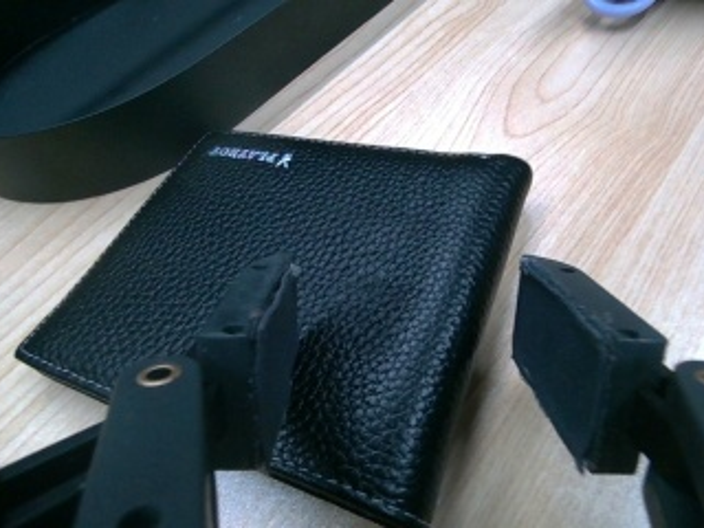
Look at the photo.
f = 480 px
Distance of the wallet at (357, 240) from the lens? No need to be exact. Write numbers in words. thirteen centimetres
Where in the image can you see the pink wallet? pink wallet not visible
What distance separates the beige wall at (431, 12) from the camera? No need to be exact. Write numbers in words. no beige wall in view
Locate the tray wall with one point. (60, 166)
